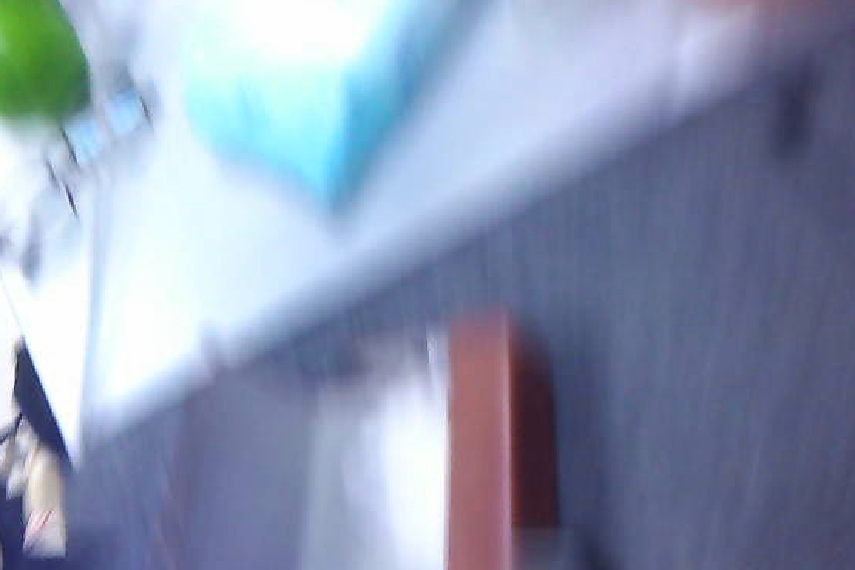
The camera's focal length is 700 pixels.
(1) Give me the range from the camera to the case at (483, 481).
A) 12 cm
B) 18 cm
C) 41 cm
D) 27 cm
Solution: B)
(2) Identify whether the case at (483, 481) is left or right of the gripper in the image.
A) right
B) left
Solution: A)
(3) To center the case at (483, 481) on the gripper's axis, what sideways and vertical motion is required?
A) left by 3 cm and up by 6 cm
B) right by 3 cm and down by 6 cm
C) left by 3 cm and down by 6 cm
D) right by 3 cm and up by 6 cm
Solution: B)
